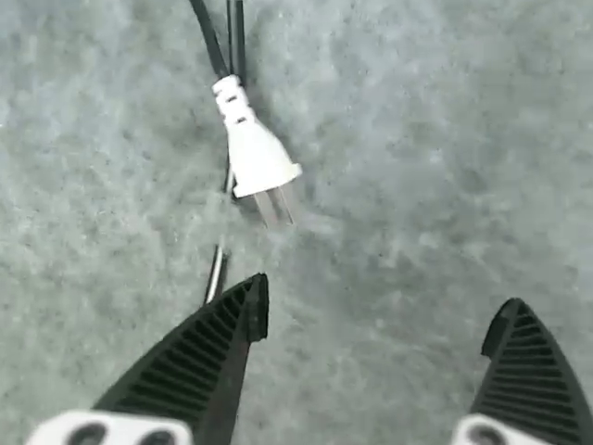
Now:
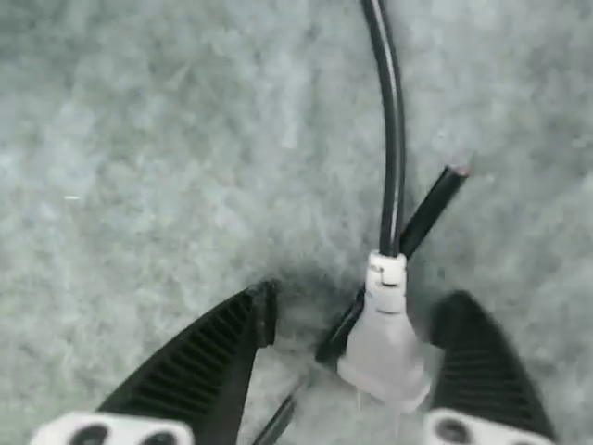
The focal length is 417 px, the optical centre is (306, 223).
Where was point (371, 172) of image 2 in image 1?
[198, 39]
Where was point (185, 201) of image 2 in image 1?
[76, 104]
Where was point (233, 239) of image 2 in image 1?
[121, 121]
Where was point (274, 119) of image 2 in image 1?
[115, 24]
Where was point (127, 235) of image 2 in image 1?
[44, 144]
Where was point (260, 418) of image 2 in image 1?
[200, 266]
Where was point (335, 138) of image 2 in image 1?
[163, 23]
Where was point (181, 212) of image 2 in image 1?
[75, 113]
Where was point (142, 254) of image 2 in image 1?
[59, 155]
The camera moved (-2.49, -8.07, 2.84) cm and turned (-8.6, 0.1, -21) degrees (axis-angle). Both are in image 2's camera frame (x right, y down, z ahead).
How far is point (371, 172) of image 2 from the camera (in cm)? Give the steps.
In image 1: (198, 39)
Lens distortion: small
With the camera's turn undone = (198, 39) rotated by (8.6, -0.1, 21) degrees = (279, -71)
Disparity in y = -71 - 172 = -243 px
Pixels from centre = -71 - 223 = -294 px
Depth = (focal length * move down - pixels from centre * move ahead) / disparity = (417 * (-8.07) - (-294) * 2.84) / (-243) = (-3365.19 - (-834.96)) / (-243) = -2530.23 / (-243) = 10.4 cm
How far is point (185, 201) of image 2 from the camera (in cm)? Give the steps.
In image 1: (76, 104)
Lens distortion: small
With the camera's turn undone = (76, 104) rotated by (8.6, -0.1, 21) degrees = (132, -49)
Disparity in y = -49 - 201 = -250 px
Pixels from centre = -49 - 223 = -272 px
Depth = (focal length * move down - pixels from centre * move ahead) / disparity = (417 * (-8.07) - (-272) * 2.84) / (-250) = (-3365.19 - (-772.48)) / (-250) = -2592.71 / (-250) = 10.4 cm
